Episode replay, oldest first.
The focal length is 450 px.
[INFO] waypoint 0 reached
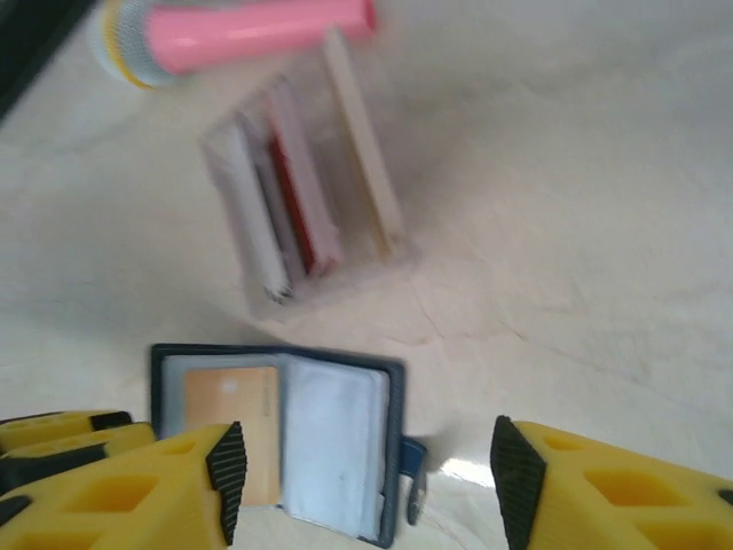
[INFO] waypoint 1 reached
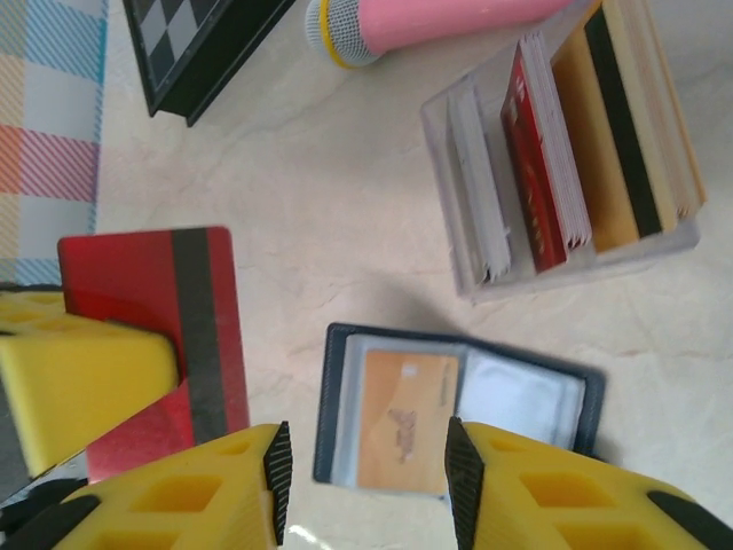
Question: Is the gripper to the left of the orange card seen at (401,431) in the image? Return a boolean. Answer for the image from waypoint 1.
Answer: true

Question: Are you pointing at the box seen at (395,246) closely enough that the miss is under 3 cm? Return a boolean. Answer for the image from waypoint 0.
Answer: true

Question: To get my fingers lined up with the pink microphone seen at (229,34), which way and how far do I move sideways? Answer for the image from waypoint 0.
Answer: left: 7.7 cm

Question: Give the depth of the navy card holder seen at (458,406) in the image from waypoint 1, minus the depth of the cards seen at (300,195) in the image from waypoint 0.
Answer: 6.9 cm

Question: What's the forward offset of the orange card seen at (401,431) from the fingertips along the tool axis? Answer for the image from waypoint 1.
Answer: 13.1 cm

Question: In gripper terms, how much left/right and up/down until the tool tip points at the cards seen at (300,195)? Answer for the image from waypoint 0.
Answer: left: 2.8 cm; up: 1.8 cm

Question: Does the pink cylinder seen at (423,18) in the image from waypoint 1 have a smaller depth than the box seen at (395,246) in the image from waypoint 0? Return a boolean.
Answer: false

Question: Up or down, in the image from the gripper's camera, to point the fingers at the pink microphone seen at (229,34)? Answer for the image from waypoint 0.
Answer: up

